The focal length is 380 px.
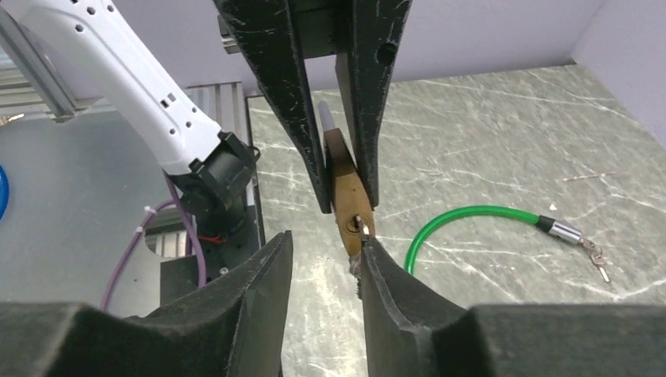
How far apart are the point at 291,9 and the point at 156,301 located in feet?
1.432

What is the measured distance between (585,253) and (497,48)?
0.450 m

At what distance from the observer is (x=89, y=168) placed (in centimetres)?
57.6

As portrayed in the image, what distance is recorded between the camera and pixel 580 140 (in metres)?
0.657

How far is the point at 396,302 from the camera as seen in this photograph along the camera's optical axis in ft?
0.260

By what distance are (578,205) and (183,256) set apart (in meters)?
0.583

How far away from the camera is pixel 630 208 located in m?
0.572

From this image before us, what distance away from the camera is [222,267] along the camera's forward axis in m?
0.482

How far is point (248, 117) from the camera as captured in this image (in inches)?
26.39

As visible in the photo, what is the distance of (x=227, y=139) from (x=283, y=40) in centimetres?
30.4

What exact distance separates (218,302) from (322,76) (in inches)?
26.38

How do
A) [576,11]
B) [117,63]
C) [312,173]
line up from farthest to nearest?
[576,11], [117,63], [312,173]

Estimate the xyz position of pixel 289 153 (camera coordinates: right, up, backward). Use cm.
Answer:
(-6.9, 5.7, -61.4)

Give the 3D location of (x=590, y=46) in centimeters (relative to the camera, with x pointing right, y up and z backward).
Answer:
(53.8, 29.6, -77.4)

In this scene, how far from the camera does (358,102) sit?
14.6 centimetres

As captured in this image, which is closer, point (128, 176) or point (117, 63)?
point (117, 63)

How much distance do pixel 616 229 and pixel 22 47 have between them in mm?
913

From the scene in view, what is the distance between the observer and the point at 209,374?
0.057 metres

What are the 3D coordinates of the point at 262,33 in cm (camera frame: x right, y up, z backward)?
(-2.3, 4.9, -12.1)

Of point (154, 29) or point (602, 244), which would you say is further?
point (154, 29)

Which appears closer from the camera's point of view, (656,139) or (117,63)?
(117,63)

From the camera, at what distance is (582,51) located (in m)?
0.795

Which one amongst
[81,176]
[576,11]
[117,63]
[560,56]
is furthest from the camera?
[560,56]
